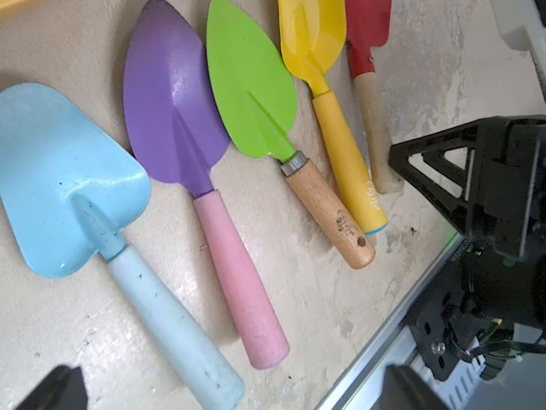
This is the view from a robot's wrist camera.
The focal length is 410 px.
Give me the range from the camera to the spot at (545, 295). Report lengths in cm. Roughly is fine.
around 36 cm
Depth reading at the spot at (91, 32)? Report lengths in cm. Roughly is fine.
around 22 cm
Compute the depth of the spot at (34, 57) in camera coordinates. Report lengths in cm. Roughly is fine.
around 20 cm
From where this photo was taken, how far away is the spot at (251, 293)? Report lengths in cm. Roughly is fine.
around 26 cm
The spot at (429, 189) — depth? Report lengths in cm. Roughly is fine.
around 29 cm
